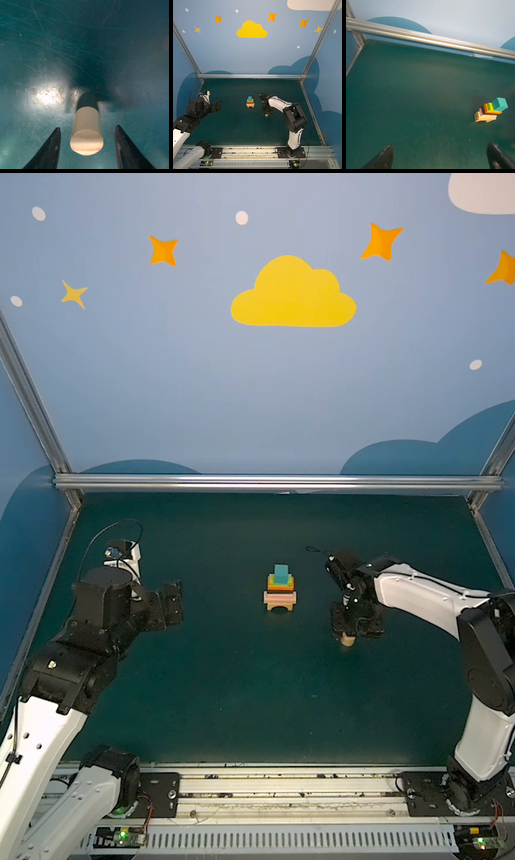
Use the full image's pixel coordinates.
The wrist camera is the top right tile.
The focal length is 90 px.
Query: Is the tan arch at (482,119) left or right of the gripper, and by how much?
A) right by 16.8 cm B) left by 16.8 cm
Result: A
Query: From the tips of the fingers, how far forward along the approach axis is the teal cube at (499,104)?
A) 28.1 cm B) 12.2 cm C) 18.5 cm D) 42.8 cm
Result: C
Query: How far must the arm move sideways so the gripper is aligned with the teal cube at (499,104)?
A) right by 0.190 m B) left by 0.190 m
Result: A
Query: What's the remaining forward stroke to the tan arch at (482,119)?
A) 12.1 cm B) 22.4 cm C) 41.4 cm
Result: B
